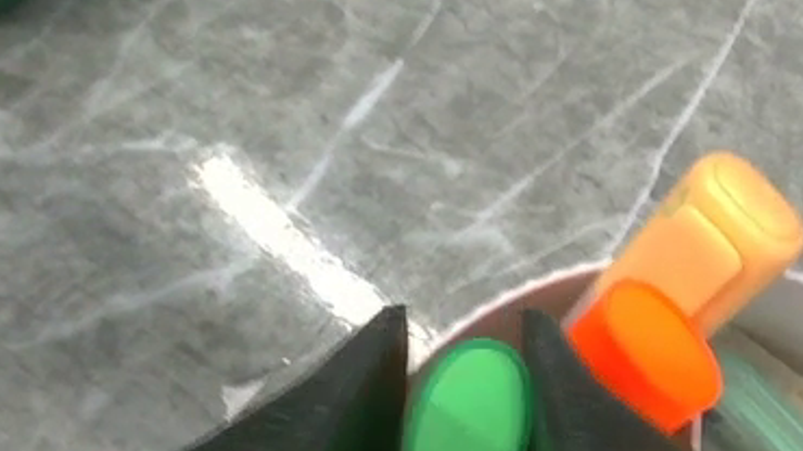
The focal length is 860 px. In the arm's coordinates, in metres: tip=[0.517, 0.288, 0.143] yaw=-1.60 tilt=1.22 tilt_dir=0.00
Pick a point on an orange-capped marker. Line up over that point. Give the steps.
Orange-capped marker: at (634, 337)
Where the gripper would land: (472, 358)
Error right in the picture: about 0.030 m
Error up in the picture: about -0.003 m
Picture right, in the arm's axes = (cos(yaw), sin(yaw)) = (cos(-1.60), sin(-1.60)) = (-0.029, -1.000)
Picture up, in the arm's axes = (-sin(yaw), cos(yaw)) = (1.000, -0.029)
Move = error right * picture right + error up * picture up = 0.030 * (-0.029, -1.000) + (-0.003) * (1.000, -0.029) = (-0.004, -0.030) m
Goal = tip + move = (0.517, 0.288) + (-0.004, -0.030) = (0.513, 0.258) m
Length of the move = sqrt((-0.004)^2 + (-0.030)^2) = 0.030 m
Lined up to begin with (within 0.02 m)? 0.030 >= 0.02, so no
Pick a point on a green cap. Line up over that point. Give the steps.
Green cap: at (469, 413)
Where the gripper would land: (472, 358)
Error right in the picture: about 0.004 m
Error up in the picture: about -0.017 m
Picture right, in the arm's axes = (cos(yaw), sin(yaw)) = (cos(-1.60), sin(-1.60)) = (-0.029, -1.000)
Picture up, in the arm's axes = (-sin(yaw), cos(yaw)) = (1.000, -0.029)
Move = error right * picture right + error up * picture up = 0.004 * (-0.029, -1.000) + (-0.017) * (1.000, -0.029) = (-0.017, -0.004) m
Goal = tip + move = (0.517, 0.288) + (-0.017, -0.004) = (0.500, 0.284) m
Length of the move = sqrt((-0.017)^2 + (-0.004)^2) = 0.017 m
Lined up to begin with (within 0.02 m)? 0.017 < 0.02, so yes
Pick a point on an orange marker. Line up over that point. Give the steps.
Orange marker: at (725, 233)
Where the gripper would land: (472, 358)
Error right in the picture: about 0.046 m
Error up in the picture: about 0.014 m
Picture right, in the arm's axes = (cos(yaw), sin(yaw)) = (cos(-1.60), sin(-1.60)) = (-0.029, -1.000)
Picture up, in the arm's axes = (-sin(yaw), cos(yaw)) = (1.000, -0.029)
Move = error right * picture right + error up * picture up = 0.046 * (-0.029, -1.000) + 0.014 * (1.000, -0.029) = (0.013, -0.046) m
Goal = tip + move = (0.517, 0.288) + (0.013, -0.046) = (0.530, 0.242) m
Length of the move = sqrt(0.013^2 + (-0.046)^2) = 0.048 m
Lined up to begin with (within 0.02 m)? 0.048 >= 0.02, so no
